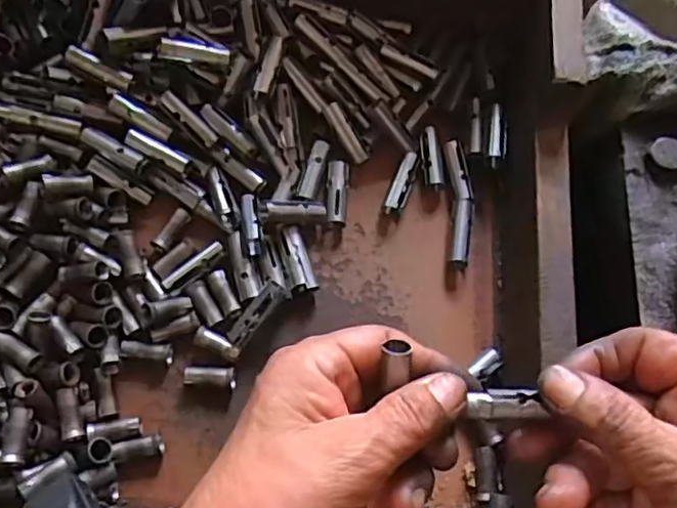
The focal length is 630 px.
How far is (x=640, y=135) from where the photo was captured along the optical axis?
34.8 cm

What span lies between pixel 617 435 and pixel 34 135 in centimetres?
31.2

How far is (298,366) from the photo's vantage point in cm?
22.9

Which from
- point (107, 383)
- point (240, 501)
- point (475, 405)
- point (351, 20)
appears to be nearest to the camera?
point (240, 501)

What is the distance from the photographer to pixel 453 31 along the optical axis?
0.39 m

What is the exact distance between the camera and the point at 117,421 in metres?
0.31

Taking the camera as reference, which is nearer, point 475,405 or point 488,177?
point 475,405

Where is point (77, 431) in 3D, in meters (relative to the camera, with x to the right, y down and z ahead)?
(-0.123, 0.084, 0.296)

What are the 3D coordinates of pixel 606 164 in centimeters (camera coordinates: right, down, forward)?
(15.1, -5.0, 35.9)

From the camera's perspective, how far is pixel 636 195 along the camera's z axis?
33.8 cm

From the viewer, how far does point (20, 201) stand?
0.32 meters

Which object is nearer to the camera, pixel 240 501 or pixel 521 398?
pixel 240 501

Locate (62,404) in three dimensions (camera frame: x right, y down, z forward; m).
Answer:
(-0.130, 0.071, 0.297)

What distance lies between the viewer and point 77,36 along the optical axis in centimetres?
33.6

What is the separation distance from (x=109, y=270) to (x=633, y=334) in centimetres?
24.5

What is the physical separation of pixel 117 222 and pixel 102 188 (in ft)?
0.07

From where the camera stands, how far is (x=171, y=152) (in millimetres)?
340

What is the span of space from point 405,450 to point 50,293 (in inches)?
8.16

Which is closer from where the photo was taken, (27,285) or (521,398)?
(521,398)

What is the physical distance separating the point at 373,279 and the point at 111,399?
0.15m

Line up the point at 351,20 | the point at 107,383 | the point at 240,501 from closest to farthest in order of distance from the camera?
1. the point at 240,501
2. the point at 107,383
3. the point at 351,20

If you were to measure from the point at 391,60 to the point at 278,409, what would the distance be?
0.784 ft

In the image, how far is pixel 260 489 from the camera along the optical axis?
0.20 m
